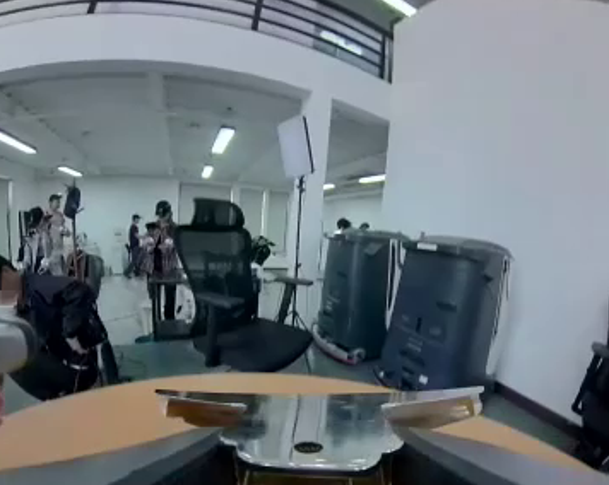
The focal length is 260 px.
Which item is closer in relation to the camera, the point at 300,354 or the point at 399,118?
the point at 300,354

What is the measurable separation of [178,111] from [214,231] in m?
2.59

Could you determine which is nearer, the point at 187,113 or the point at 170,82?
the point at 170,82

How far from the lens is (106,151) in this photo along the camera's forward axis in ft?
13.58

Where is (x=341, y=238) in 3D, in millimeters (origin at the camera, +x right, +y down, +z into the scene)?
(289, -37, 2057)

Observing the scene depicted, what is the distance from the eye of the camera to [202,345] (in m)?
1.20

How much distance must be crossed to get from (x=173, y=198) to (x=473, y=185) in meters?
5.91

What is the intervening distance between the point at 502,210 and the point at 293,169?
5.073 feet

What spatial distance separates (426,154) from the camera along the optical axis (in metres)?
2.31

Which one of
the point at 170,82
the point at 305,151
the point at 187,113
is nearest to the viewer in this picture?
the point at 305,151

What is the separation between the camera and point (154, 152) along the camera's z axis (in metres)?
4.54

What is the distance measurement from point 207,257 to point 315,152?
1.52m

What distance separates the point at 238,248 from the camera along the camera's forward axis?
5.031 feet

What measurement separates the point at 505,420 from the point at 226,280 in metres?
1.94

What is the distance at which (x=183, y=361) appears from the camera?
1.77m

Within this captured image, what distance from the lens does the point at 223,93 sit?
9.172ft

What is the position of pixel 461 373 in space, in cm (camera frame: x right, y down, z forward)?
(90.2, 71.3, 120.1)

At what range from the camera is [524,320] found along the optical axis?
1.36m

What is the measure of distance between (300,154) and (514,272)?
170.7 centimetres

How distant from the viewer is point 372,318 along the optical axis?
6.328 ft

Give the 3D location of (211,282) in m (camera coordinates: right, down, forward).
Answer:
(-0.503, 0.204, 1.344)

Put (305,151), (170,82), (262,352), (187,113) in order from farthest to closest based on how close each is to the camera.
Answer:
(187,113) > (170,82) > (305,151) > (262,352)

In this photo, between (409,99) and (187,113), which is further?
(187,113)
